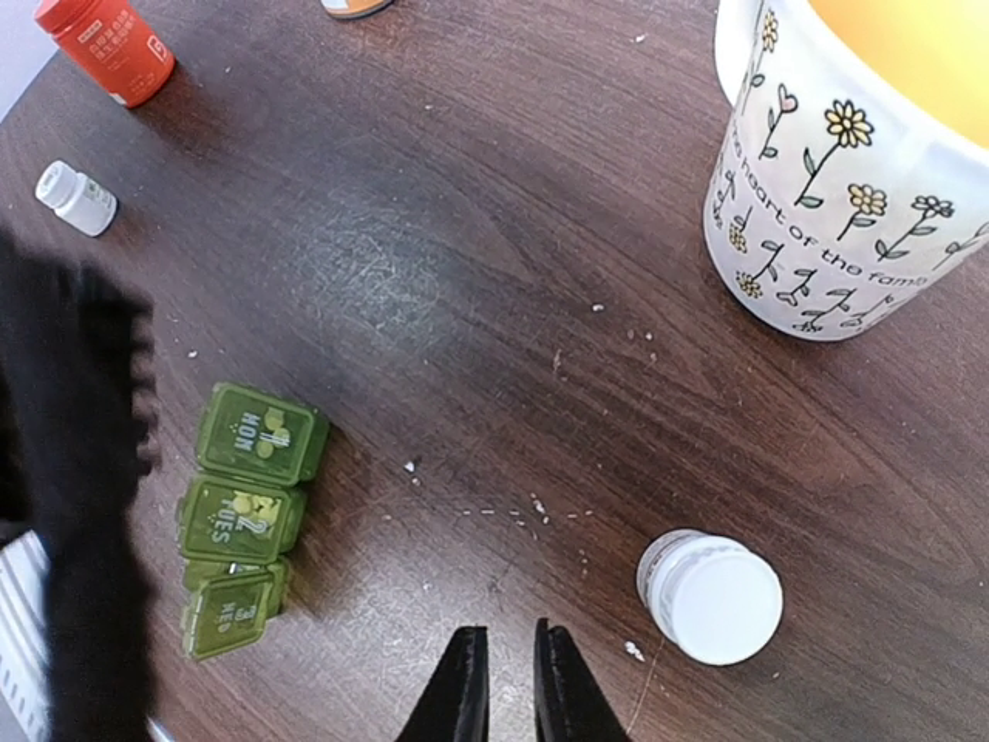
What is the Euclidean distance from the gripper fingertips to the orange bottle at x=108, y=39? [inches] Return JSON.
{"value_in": 15.3}

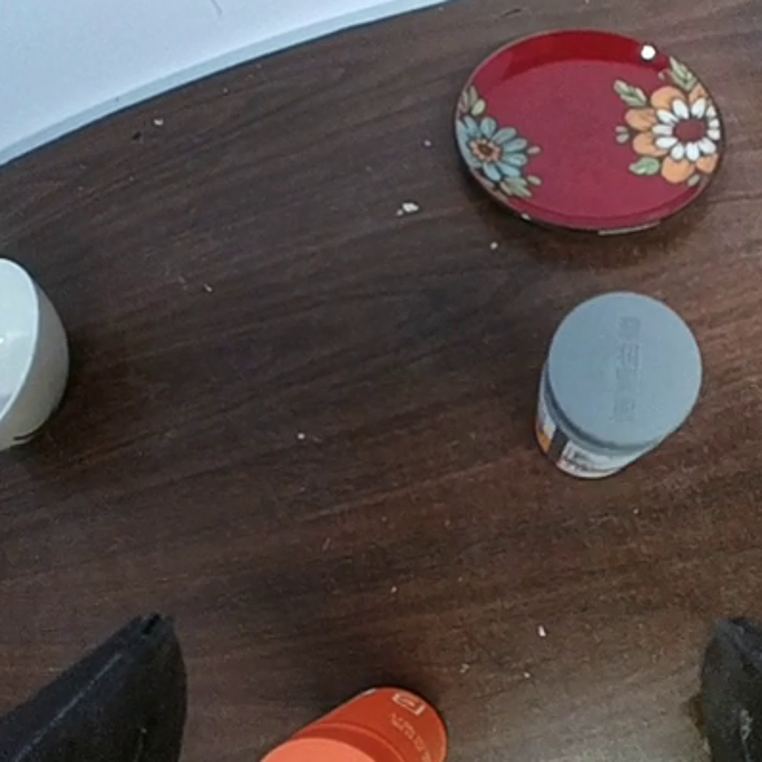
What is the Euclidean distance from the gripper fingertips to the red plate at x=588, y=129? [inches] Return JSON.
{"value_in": 13.1}

